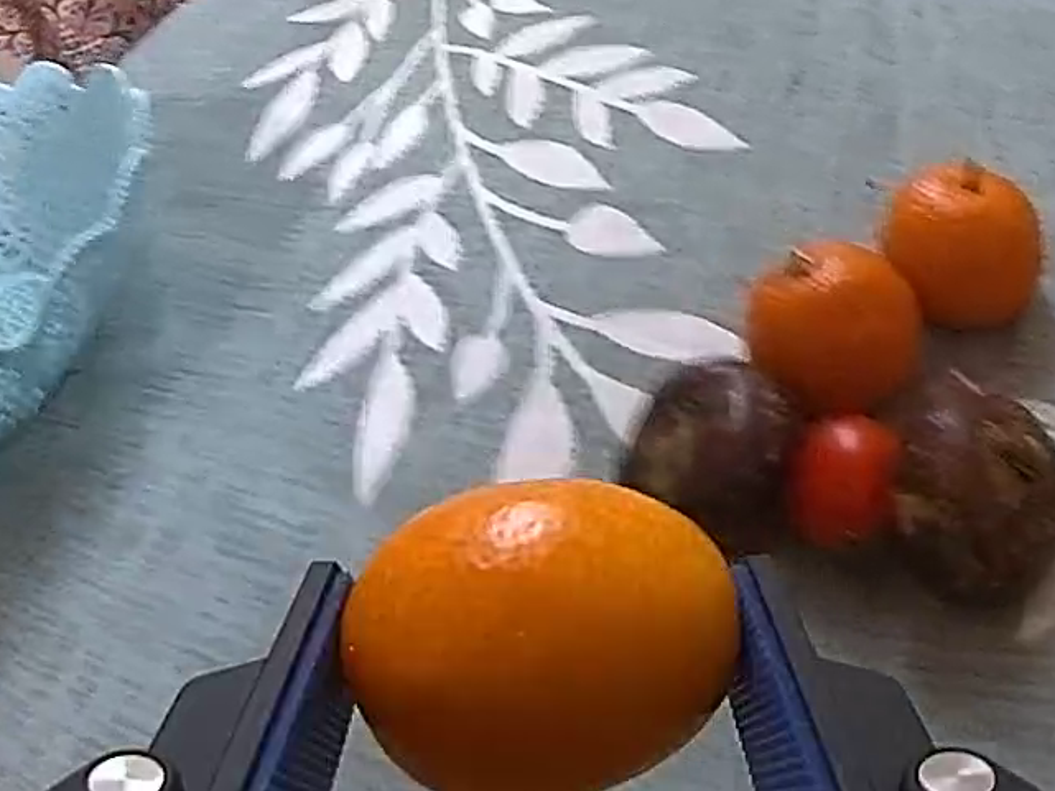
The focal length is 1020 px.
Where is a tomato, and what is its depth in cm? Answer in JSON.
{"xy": [846, 456], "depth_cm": 18.5}
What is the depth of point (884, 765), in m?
0.08
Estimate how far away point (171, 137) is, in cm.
38.4
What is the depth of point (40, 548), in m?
0.25
